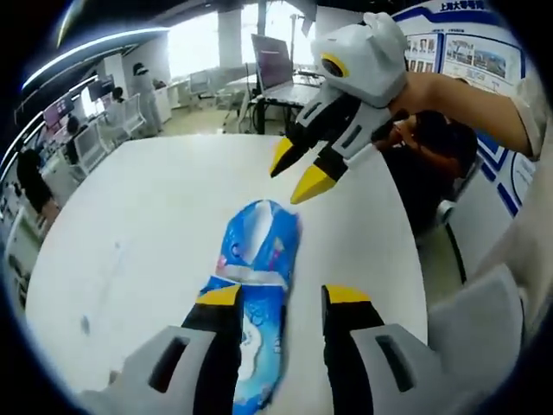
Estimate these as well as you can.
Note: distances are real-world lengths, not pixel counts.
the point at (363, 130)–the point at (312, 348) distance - 257 millimetres
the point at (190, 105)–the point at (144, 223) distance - 4550 millimetres
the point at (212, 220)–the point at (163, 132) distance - 3357 millimetres
